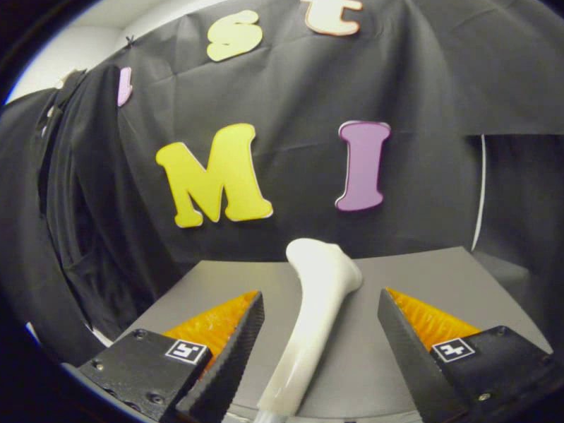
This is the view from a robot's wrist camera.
(1) Work out how much farther the surface at <170, 260> lies from the camera than the grey tabletop at <430, 279> does. Reply in plain English.
Solution: 16.9 cm.
(2) Work out how much farther the surface at <195, 172> lies from the camera than the surface at <188, 340> does. Reply in plain English.
Solution: 60.9 cm.
(3) Work out how much farther the surface at <241, 260> lies from the camera than the surface at <380, 56> does. Reply in plain English.
Solution: 34.0 cm.
(4) Work out how much farther the surface at <365, 39> lies from the camera than the surface at <517, 188> does. Reply in plain English.
Solution: 14.4 cm.
(5) need distance the grey tabletop at <430, 279> to the surface at <380, 56>
Reply in plain English.
Solution: Just about 64.3 cm.
